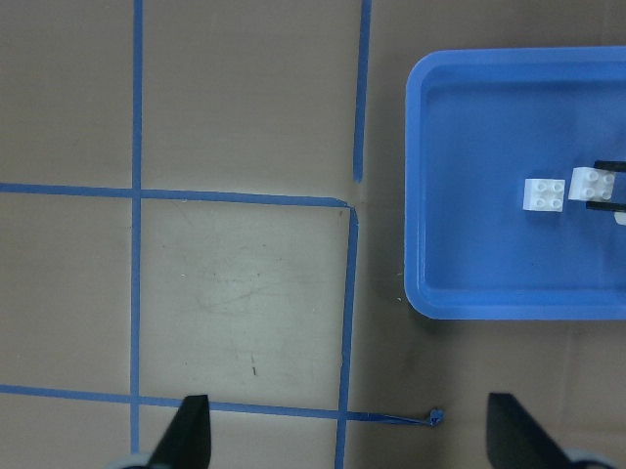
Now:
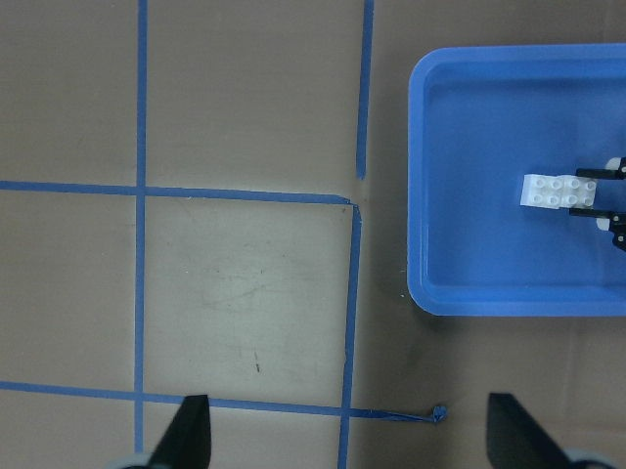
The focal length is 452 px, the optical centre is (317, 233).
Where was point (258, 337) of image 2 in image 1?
[255, 340]
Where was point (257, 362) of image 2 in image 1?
[254, 365]
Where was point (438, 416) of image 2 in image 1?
[435, 419]
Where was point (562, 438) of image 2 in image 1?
[559, 441]
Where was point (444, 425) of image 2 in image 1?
[441, 428]
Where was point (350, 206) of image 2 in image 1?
[347, 209]
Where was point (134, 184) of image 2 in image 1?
[129, 186]
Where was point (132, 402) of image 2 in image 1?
[128, 405]
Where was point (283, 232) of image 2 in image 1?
[279, 234]
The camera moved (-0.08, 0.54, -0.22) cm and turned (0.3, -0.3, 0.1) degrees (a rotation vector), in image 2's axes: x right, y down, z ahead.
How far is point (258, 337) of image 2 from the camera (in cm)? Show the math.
Match in image 1: (255, 340)
Lens distortion: small
Corrected for the turn = (255, 340) rotated by (-0.3, 0.3, -0.1) degrees = (258, 343)
Shift in y = 343 − 337 = 6 px, too small to triangulate
Depth ≈ 51.3 cm
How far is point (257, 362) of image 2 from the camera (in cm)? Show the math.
Match in image 1: (254, 365)
Lens distortion: small
Corrected for the turn = (254, 365) rotated by (-0.3, 0.3, -0.1) degrees = (257, 368)
Shift in y = 368 − 362 = 6 px, too small to triangulate
Depth ≈ 51.6 cm
